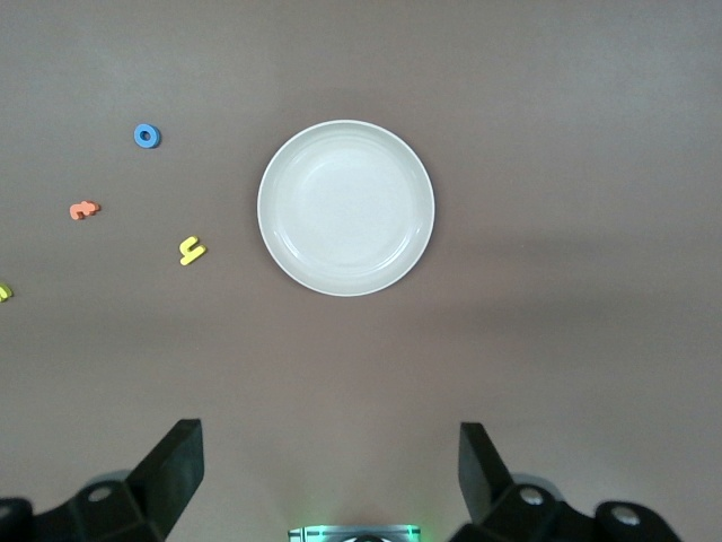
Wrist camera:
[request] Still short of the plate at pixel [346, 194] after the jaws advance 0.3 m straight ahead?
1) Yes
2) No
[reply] 1
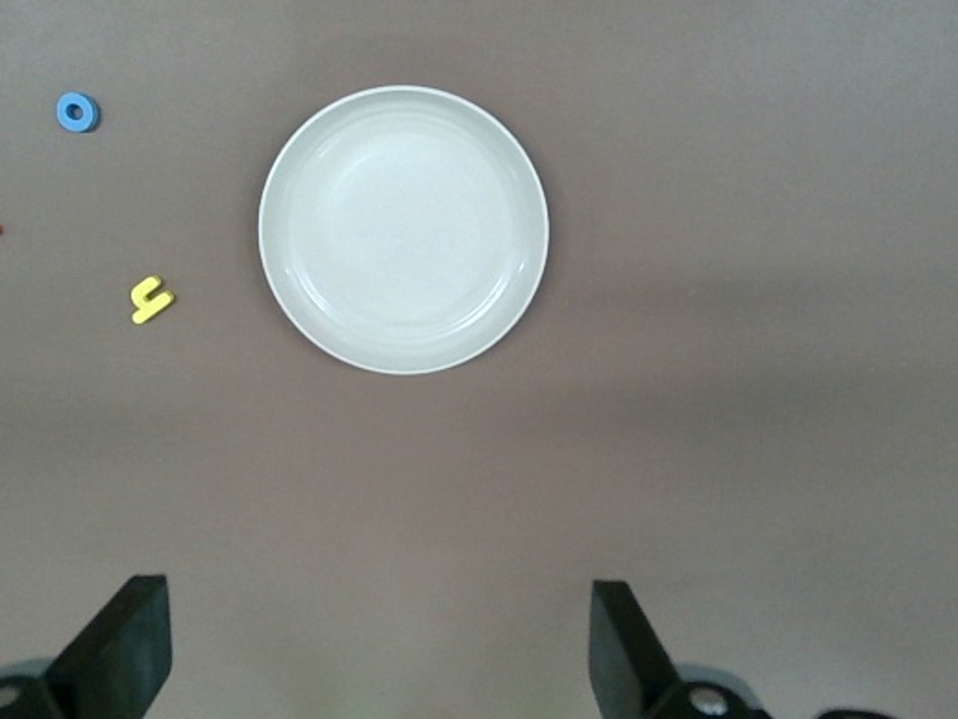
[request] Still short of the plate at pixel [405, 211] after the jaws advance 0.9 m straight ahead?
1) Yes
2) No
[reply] 2
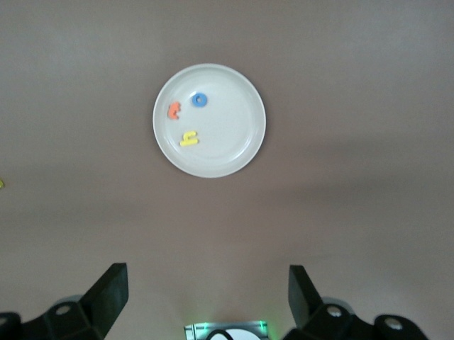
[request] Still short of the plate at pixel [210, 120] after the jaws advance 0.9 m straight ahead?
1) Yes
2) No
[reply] 2
